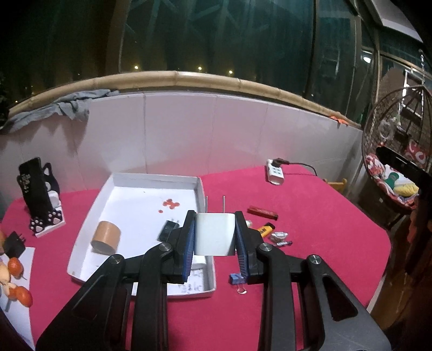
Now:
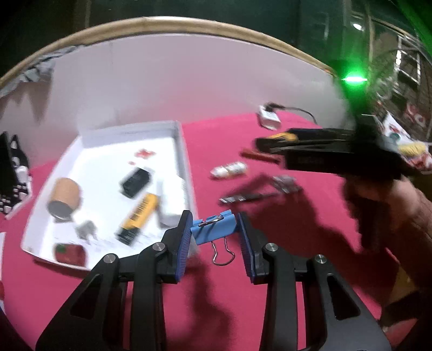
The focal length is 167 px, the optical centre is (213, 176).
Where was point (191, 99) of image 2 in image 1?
[210, 154]
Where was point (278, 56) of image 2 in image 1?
[289, 112]
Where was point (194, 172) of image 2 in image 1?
hidden
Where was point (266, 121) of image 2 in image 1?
[272, 177]
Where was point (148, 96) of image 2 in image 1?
[174, 150]
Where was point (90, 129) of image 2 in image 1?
[121, 172]
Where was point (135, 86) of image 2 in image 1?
[164, 140]
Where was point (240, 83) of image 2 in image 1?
[253, 139]
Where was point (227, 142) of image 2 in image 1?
[238, 198]
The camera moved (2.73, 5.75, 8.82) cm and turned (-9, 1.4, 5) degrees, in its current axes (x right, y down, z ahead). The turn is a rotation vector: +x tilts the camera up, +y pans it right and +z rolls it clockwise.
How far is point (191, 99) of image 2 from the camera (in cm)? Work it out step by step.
Same point in image 1: (210, 154)
Lens distortion: too large to triangulate
Depth ≈ 39.9 cm
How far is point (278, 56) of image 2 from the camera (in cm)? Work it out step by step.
Same point in image 1: (289, 112)
Lens distortion: too large to triangulate
Depth ≈ 43.5 cm
